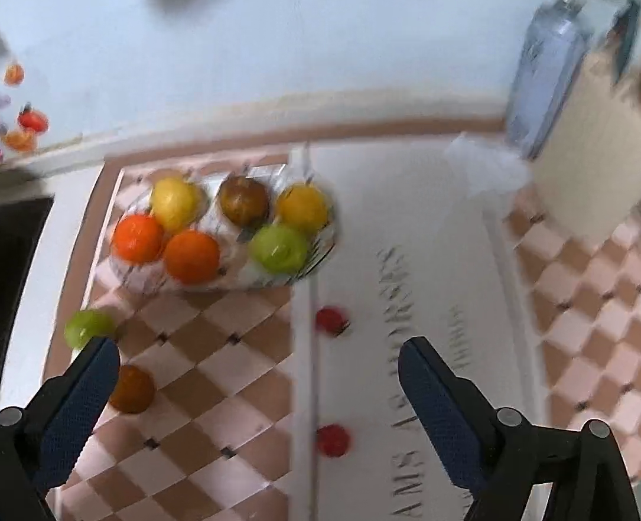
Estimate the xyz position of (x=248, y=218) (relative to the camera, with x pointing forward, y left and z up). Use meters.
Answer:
(0.380, 0.076, 0.045)

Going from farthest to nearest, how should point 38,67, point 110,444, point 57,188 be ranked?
1. point 57,188
2. point 38,67
3. point 110,444

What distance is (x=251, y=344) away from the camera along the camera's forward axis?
361 mm

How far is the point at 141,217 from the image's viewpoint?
0.37 metres

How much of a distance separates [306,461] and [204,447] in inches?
3.95

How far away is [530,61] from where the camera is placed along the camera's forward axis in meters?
0.36

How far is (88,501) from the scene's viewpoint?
27.2cm

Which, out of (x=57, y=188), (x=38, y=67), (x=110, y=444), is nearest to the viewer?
(x=110, y=444)

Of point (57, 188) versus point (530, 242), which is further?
point (57, 188)

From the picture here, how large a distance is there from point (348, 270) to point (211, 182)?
202 mm

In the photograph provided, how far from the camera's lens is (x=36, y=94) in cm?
37.2

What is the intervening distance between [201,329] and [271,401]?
109mm

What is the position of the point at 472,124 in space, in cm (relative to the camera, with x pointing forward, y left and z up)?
(49.2, -23.7, 19.7)

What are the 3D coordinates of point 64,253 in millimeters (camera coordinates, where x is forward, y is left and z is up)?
(423, 358, 6)

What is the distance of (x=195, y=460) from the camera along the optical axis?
30.4cm

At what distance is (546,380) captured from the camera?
32.3cm

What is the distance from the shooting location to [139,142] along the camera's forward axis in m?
0.48

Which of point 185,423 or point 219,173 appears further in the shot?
point 219,173

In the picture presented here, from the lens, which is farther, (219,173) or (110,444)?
(219,173)

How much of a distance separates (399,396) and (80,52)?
551 millimetres

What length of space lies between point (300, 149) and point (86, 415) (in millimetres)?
450

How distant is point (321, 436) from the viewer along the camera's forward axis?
11.83 inches

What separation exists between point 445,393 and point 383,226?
345mm
